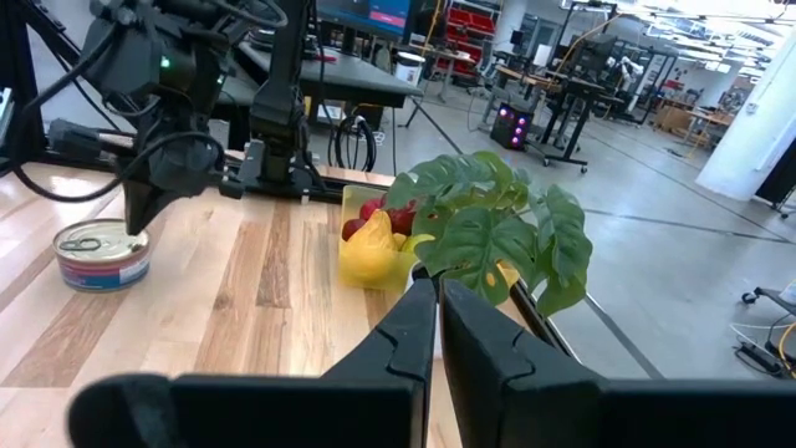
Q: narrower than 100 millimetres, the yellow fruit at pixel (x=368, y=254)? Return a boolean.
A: True
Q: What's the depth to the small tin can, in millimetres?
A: That's 417 millimetres.
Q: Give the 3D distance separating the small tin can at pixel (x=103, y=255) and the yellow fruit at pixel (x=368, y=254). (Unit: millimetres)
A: About 287 millimetres, straight-line.
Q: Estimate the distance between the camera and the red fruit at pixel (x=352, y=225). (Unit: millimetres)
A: 573 millimetres, roughly.
